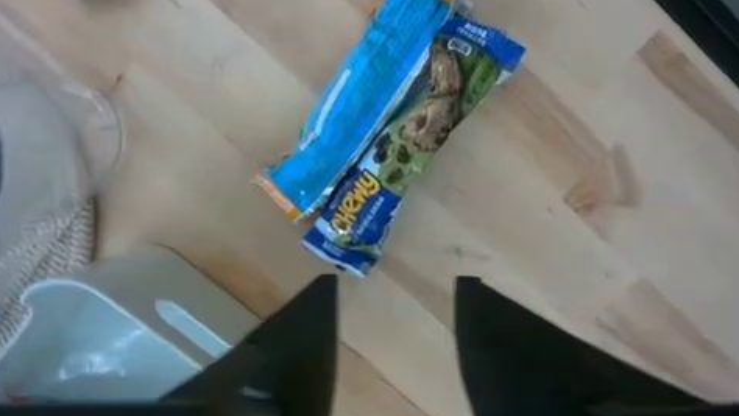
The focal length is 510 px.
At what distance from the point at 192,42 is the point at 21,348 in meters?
0.164

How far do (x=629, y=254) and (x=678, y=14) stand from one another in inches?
4.75

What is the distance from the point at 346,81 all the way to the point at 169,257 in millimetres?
123

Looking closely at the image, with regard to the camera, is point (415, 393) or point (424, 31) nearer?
point (424, 31)

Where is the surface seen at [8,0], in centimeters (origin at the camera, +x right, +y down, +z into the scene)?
(-17.4, -10.0, 23.4)

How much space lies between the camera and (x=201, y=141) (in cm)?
25.1

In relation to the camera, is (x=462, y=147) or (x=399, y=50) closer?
(x=399, y=50)

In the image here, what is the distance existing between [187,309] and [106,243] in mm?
76

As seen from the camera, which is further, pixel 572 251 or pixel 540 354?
pixel 572 251

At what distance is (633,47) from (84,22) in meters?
0.266

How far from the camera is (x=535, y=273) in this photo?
0.271 meters

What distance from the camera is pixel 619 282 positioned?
0.273m

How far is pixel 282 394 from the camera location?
0.059 m

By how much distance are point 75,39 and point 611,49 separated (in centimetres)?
26.1

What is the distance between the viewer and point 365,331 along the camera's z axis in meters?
0.275

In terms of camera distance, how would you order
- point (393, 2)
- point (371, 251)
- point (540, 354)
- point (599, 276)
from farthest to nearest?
1. point (599, 276)
2. point (371, 251)
3. point (393, 2)
4. point (540, 354)

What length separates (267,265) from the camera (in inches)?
10.45

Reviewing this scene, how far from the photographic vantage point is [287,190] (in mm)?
239

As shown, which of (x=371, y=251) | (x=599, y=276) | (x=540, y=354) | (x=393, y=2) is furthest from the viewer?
(x=599, y=276)

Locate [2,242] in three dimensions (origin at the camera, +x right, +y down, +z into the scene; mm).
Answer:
(-189, 18, 250)

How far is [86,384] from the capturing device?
0.270 meters

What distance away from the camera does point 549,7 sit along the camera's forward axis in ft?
0.799

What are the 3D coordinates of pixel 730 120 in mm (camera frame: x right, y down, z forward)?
(181, -44, 257)
